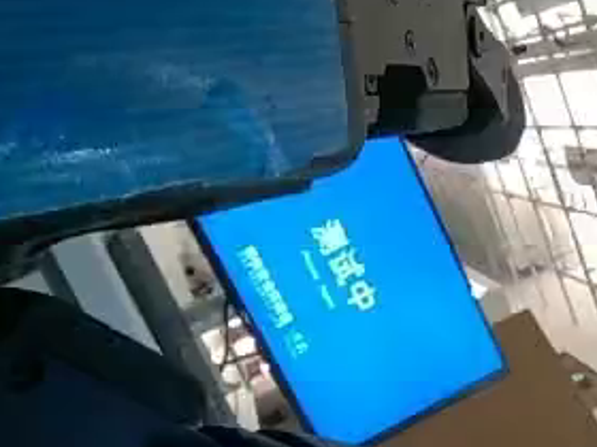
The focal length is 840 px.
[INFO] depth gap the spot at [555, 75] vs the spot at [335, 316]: 2.97 m
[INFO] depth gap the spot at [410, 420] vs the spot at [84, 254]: 0.24 m
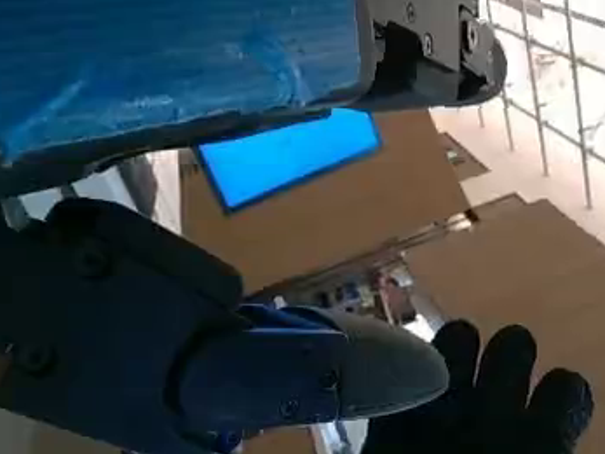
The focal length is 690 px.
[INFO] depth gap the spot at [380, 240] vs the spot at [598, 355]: 1.32 m
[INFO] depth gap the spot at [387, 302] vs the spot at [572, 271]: 0.50 m
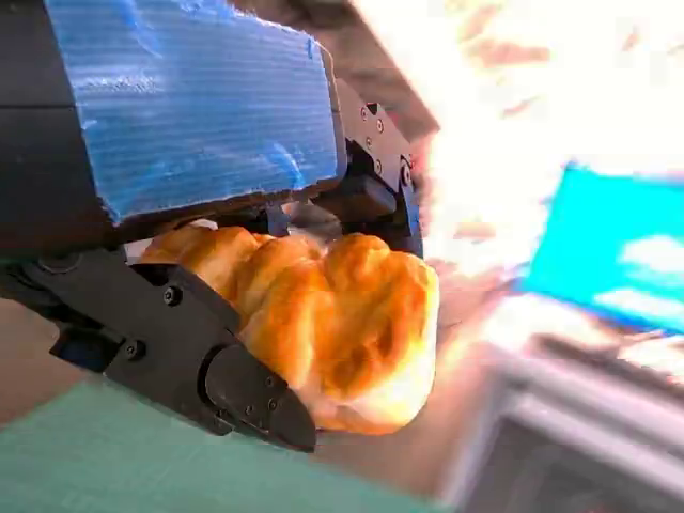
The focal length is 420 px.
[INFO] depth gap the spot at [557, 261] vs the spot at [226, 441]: 0.64 m
